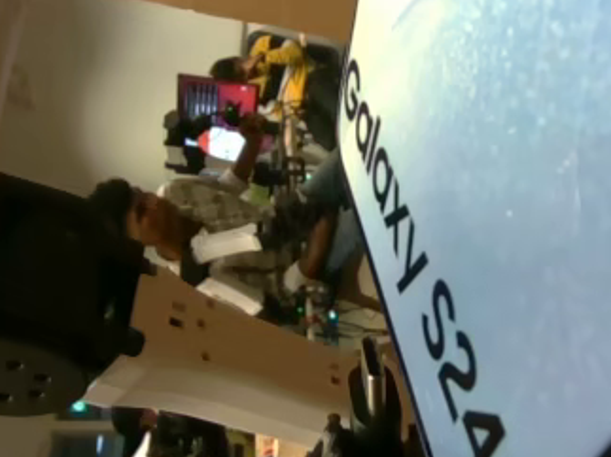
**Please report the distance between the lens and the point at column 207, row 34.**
400.8 centimetres

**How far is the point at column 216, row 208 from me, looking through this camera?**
195.9 centimetres

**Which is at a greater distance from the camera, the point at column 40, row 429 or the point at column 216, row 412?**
The point at column 40, row 429

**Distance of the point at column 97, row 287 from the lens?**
29.3 centimetres

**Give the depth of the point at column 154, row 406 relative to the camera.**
32.1 centimetres

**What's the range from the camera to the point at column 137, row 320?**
29.9 centimetres

